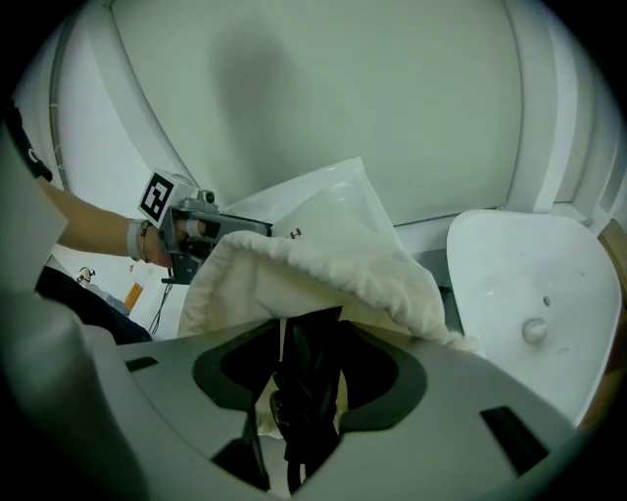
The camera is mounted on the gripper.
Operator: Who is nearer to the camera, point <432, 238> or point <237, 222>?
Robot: point <237, 222>
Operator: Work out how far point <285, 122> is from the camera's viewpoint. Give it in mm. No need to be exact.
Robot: 411
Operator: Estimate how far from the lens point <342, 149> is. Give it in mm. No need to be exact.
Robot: 460
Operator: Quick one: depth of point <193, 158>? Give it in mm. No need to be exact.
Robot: 506
